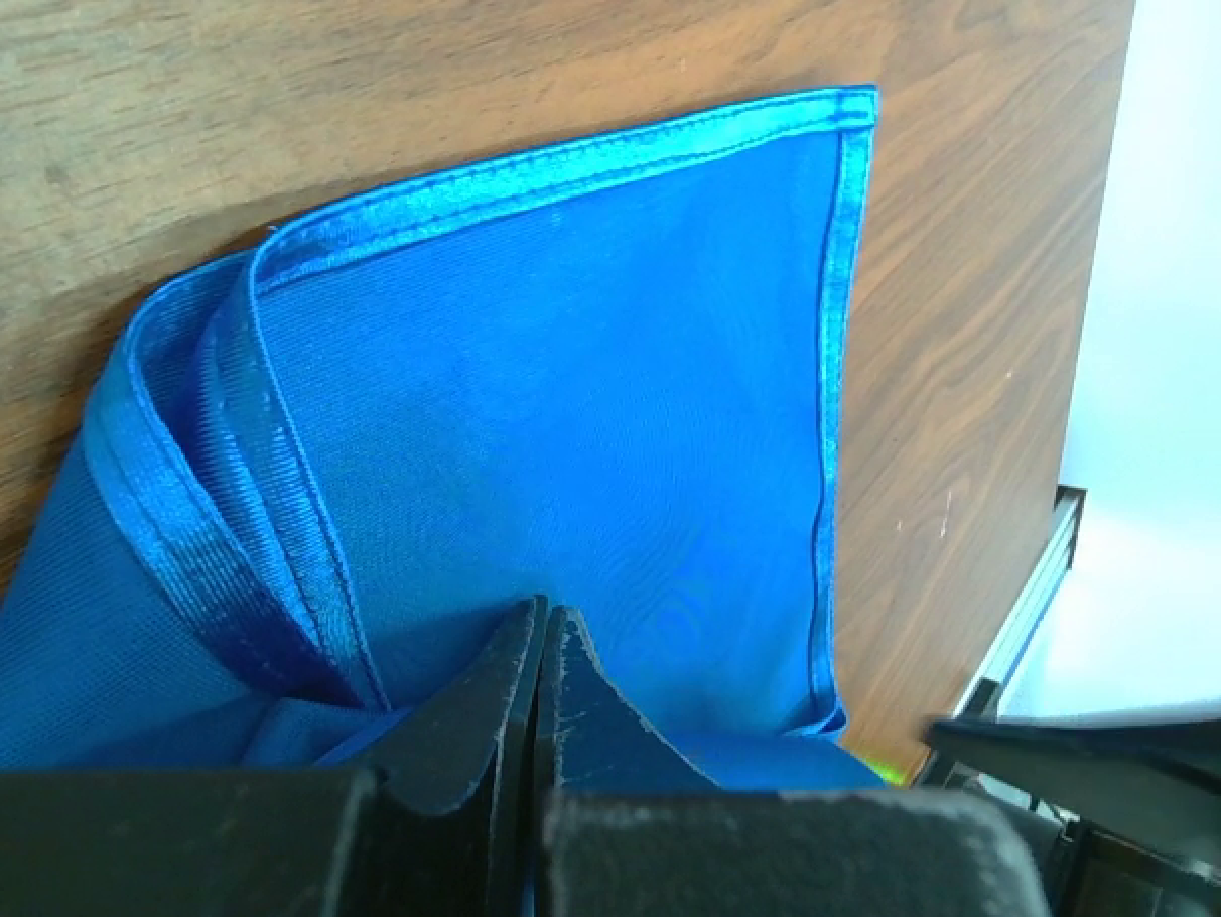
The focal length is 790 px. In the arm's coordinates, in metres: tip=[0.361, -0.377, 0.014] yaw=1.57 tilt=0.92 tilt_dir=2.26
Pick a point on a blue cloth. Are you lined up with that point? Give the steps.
Blue cloth: pixel (488, 383)
Going straight down, the gripper lands at: (523, 609)
Gap right in the image ≈ -0.007 m
Gap up in the image ≈ 0.045 m
Image right, in the arm's axes = (cos(yaw), sin(yaw)) = (cos(1.57), sin(1.57)) = (0.001, 1.000)
Image up, in the arm's axes = (-sin(yaw), cos(yaw)) = (-1.000, 0.001)
Move = gap right × image right + gap up × image up = -0.007 × (0.001, 1.000) + 0.045 × (-1.000, 0.001) = (-0.045, -0.007) m
New position = tip + move = (0.361, -0.377) + (-0.045, -0.007) = (0.316, -0.384) m
Length of the move = √((-0.045)² + (-0.007)²) = 0.046 m
Lined up (within 0.02 m)? 0.046 ≥ 0.02, so no
